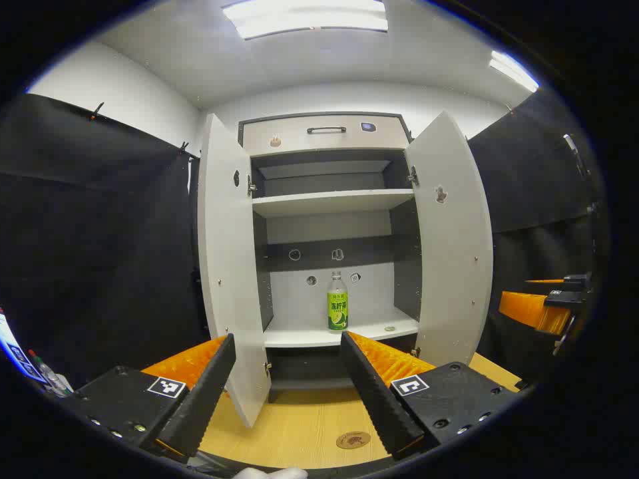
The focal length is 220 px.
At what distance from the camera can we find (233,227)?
1.269 feet

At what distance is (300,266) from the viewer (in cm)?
76.9

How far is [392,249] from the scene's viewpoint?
79.6 centimetres

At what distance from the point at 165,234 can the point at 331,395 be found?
1053 mm

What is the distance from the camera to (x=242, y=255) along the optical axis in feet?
1.404

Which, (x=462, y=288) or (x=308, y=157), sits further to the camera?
(x=308, y=157)

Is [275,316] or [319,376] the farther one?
[275,316]

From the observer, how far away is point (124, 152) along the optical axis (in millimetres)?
541

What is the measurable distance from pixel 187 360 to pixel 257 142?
0.593m

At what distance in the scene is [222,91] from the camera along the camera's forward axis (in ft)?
4.390

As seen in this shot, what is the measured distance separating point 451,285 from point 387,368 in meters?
0.402

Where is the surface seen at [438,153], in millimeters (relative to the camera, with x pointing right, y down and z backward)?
(275, -217, -391)

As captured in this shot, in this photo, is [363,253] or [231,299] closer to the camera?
[231,299]

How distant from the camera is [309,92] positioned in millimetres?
1462

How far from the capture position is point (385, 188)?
0.778 meters

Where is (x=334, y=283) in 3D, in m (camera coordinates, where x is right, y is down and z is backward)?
(0.044, 0.139, -0.597)

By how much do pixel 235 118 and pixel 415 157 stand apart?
161.6 centimetres
